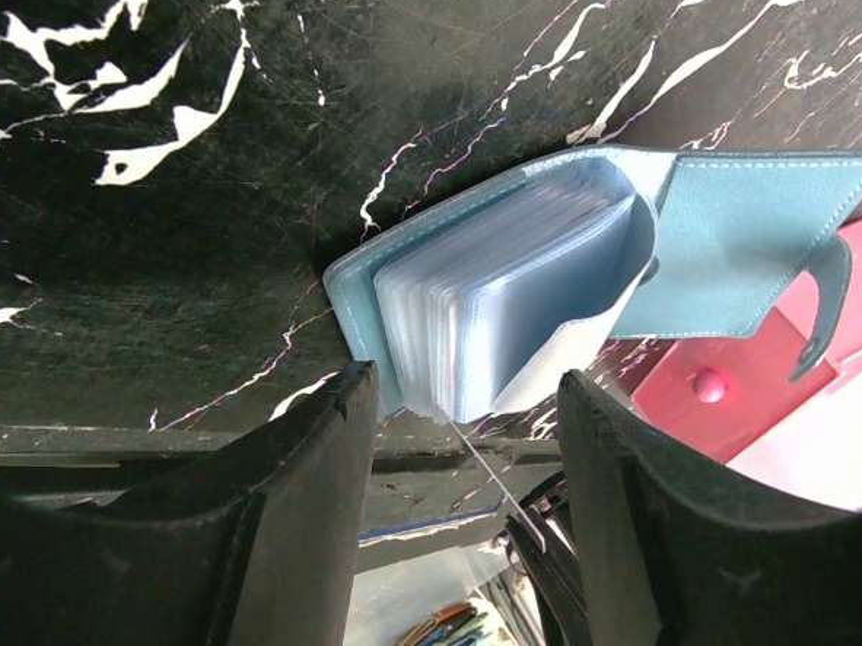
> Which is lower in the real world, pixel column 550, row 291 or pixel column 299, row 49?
Pixel column 299, row 49.
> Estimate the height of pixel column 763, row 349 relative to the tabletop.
4 cm.
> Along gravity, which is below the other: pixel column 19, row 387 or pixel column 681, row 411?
Pixel column 19, row 387.
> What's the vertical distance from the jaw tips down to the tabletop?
4 cm.
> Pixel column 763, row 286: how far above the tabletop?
4 cm.
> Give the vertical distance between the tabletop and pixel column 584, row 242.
3 cm.
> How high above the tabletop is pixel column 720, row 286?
4 cm.
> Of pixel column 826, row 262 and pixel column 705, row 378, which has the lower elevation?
Pixel column 705, row 378.
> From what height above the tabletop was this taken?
9 cm.
